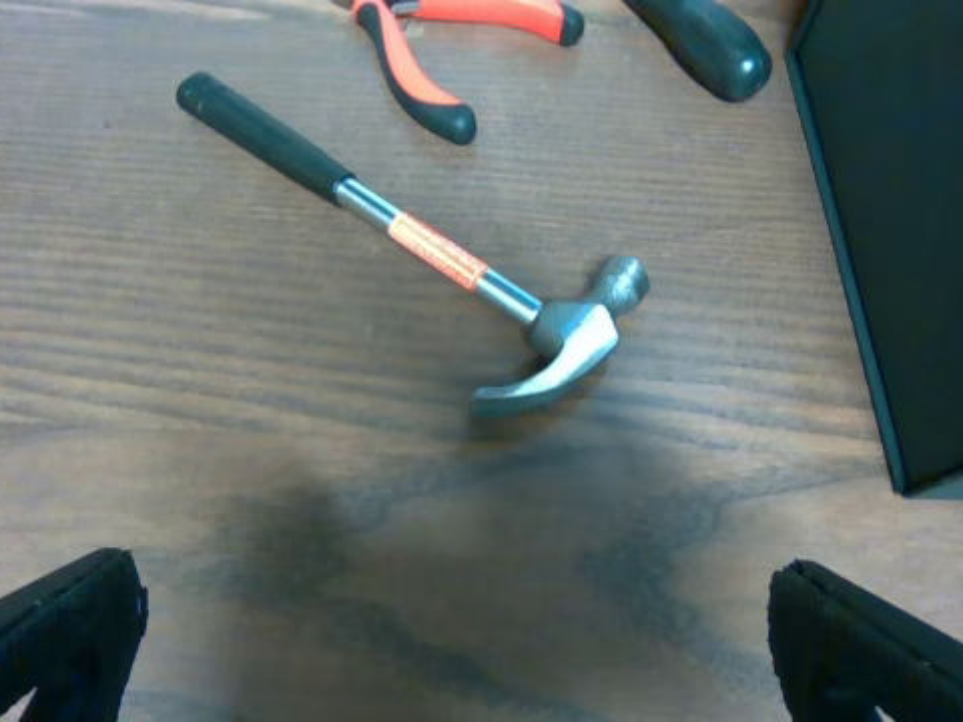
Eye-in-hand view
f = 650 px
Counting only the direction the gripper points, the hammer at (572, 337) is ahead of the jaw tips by 9.5cm.
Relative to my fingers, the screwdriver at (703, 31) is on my right.
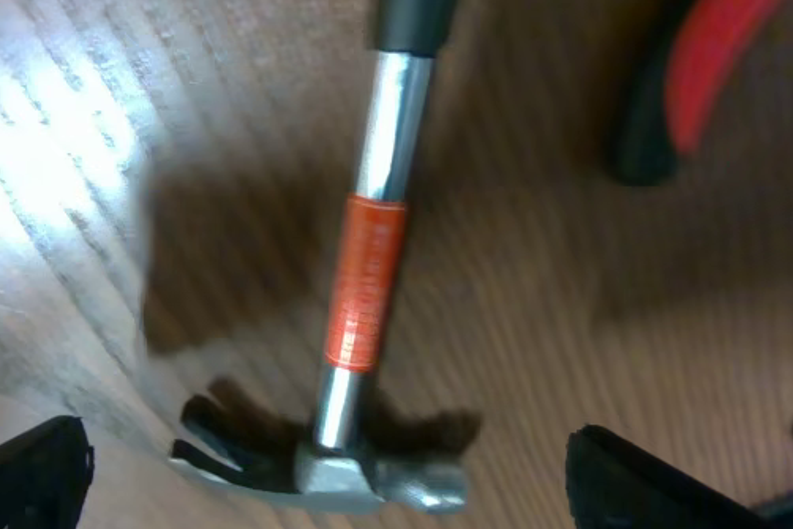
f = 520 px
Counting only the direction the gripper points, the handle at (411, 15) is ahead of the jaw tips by 2.0cm.
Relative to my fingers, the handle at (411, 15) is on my right.
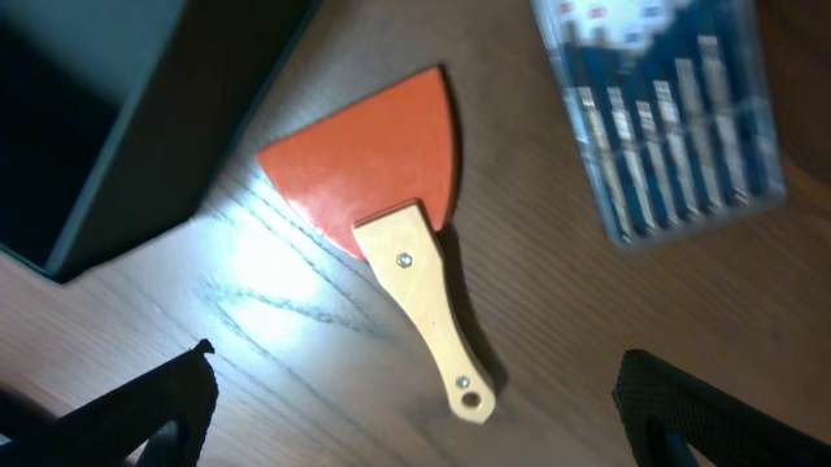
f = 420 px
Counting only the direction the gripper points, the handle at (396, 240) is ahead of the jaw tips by 11.1cm.
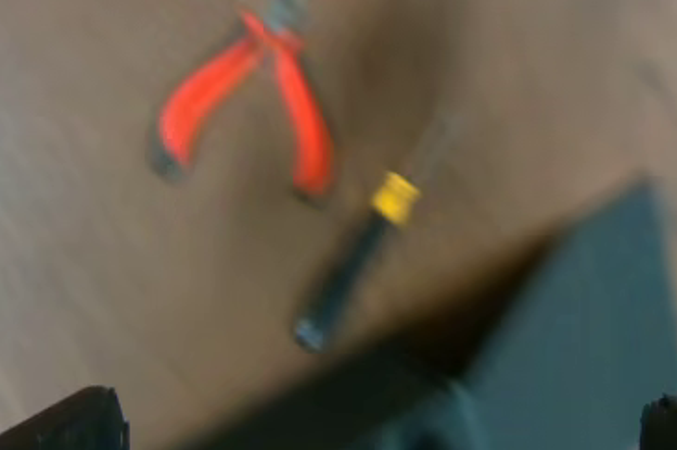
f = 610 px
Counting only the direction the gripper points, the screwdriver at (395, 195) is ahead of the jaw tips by 22.8cm.
